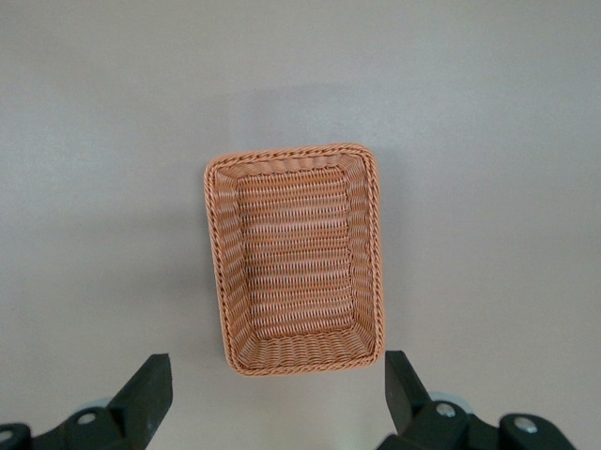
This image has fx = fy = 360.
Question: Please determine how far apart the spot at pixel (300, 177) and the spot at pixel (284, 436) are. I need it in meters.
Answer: approximately 0.461 m

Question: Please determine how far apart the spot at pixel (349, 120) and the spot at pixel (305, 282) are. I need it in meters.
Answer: approximately 0.267 m

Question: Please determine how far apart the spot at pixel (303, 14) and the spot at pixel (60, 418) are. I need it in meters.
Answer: approximately 0.787 m

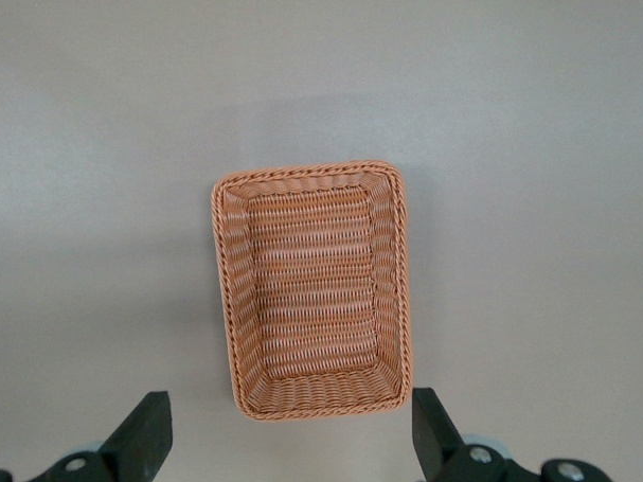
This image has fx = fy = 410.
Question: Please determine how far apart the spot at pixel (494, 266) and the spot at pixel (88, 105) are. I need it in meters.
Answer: approximately 0.616 m

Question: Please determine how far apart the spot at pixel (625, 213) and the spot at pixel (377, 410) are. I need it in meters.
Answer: approximately 0.452 m

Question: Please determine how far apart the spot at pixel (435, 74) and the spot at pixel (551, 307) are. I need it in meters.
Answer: approximately 0.378 m

